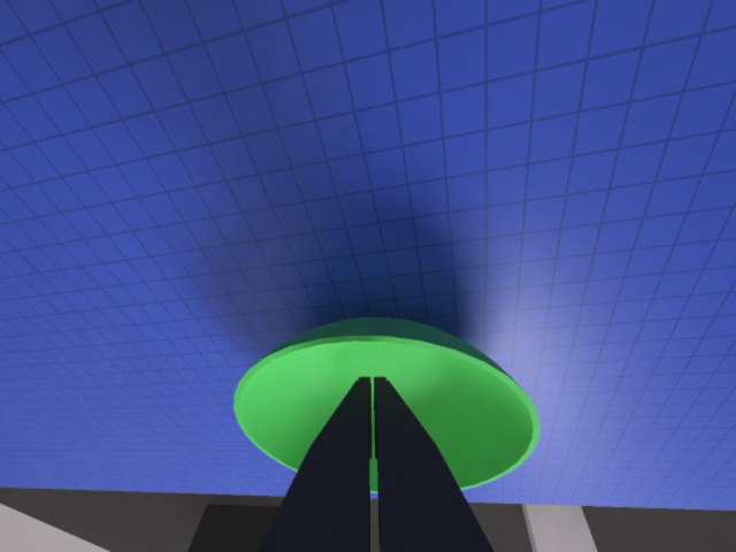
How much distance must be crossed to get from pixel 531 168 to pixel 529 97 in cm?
2.4

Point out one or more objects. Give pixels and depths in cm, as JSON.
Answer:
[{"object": "bowl", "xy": [423, 377], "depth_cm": 19.1}]

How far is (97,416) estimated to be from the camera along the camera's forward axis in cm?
27.5

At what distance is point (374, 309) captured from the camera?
0.167 metres

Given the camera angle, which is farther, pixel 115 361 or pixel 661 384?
pixel 115 361

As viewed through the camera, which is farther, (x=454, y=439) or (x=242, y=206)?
(x=454, y=439)

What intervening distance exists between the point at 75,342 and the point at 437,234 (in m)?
0.242

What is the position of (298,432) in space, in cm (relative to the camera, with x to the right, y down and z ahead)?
(-4.3, 9.7, 19.9)

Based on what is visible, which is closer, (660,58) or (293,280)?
(660,58)

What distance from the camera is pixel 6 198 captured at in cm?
14.7

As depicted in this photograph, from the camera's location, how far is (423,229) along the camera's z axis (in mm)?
136

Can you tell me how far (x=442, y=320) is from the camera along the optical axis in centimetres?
16.7

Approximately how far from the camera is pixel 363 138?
0.382 ft

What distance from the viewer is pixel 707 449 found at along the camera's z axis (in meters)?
0.215

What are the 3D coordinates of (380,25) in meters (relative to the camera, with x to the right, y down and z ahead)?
(0.004, -0.075, 0.096)

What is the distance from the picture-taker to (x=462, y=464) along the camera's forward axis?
19.1 centimetres

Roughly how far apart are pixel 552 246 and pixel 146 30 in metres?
0.166

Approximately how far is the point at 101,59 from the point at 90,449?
1.227ft
